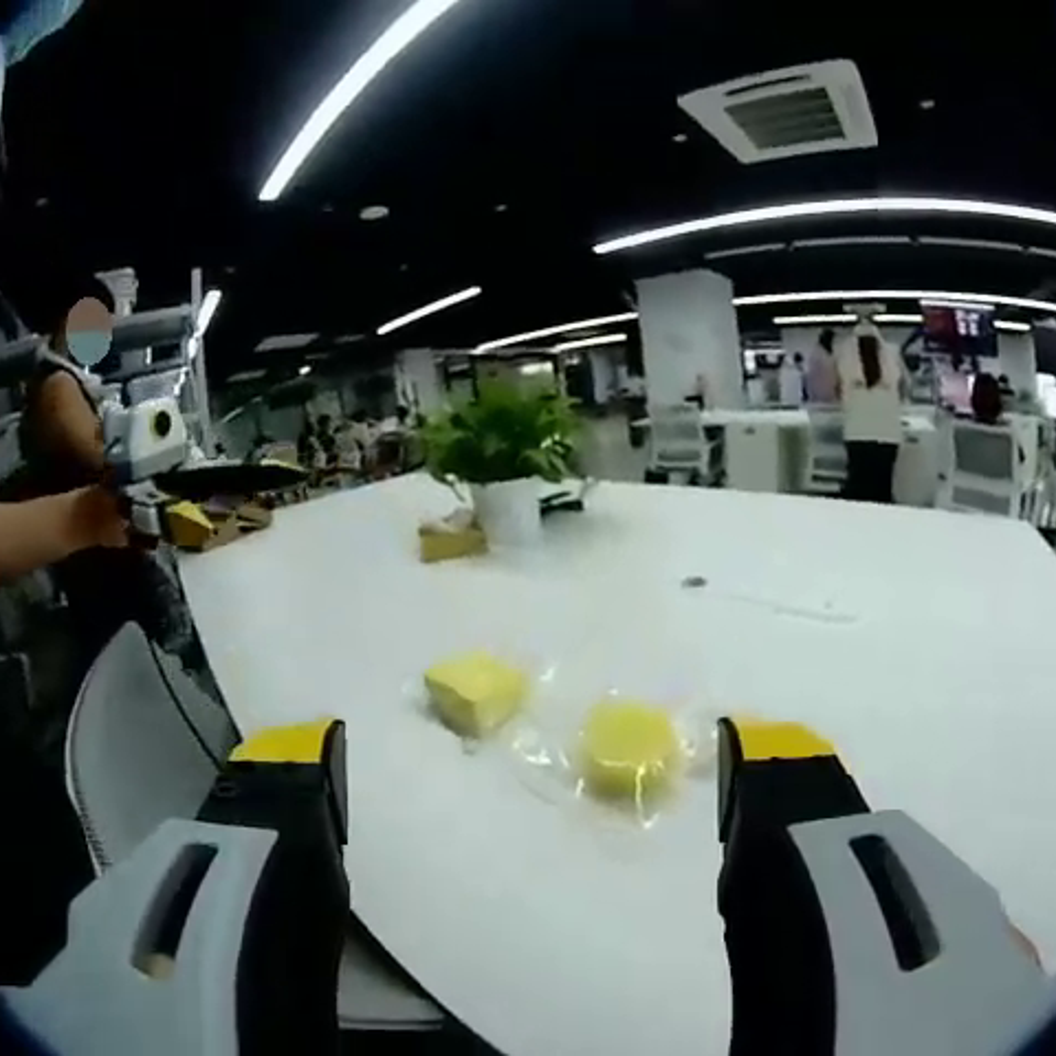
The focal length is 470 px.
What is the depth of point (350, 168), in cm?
233.0
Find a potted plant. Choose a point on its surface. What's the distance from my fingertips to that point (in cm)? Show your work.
Where the fingertips would meet: at (568, 709), depth ≈ 12.8 cm
Potted plant: at (504, 441), depth ≈ 88.6 cm
Forward = object depth - fingertip depth = 88.6 - 12.8 = 75.8 cm
Right of the fingertips ≈ -5.9 cm
Down from the fingertips ≈ -20.8 cm
Straight-line distance = √(forward² + right² + down²) = √(75.8² + (-5.9)² + (-20.8)²) = 78.8 cm
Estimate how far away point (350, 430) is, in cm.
543.9
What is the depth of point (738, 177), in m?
2.644
